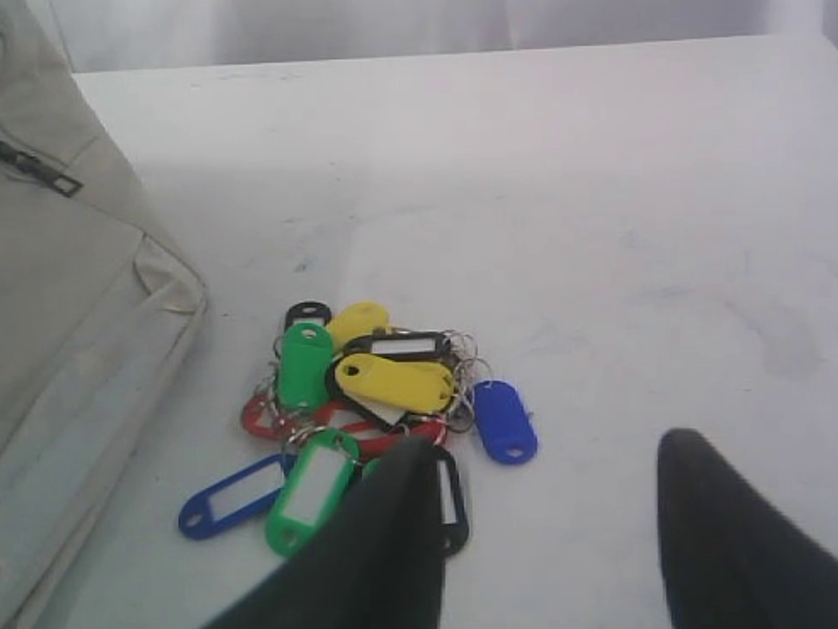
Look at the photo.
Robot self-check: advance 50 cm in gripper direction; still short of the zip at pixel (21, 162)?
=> No.
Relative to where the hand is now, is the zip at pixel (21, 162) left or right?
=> The zip at pixel (21, 162)? left.
